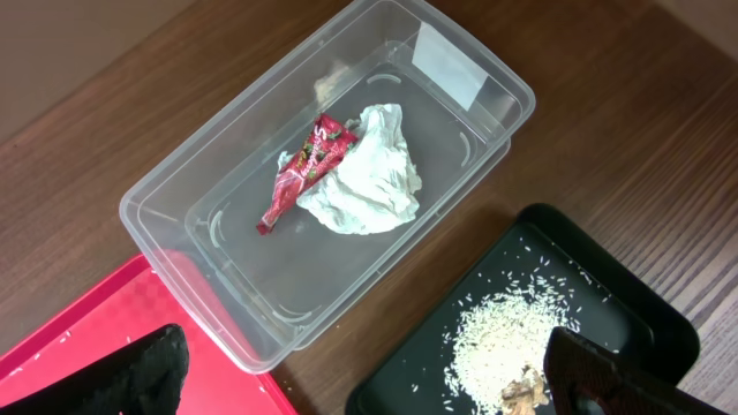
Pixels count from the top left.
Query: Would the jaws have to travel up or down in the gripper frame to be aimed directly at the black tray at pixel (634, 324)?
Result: It's down.
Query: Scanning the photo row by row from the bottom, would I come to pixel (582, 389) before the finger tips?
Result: Yes.
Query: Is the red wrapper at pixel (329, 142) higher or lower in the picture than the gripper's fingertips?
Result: The red wrapper at pixel (329, 142) is higher in the picture.
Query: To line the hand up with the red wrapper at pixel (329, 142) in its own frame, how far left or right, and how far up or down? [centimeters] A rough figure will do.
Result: Go 4 centimeters left and 3 centimeters down.
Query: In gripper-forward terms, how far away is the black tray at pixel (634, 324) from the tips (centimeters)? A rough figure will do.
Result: 21 centimeters more.
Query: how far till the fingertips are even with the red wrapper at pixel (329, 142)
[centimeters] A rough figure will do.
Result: 30 centimeters or so.
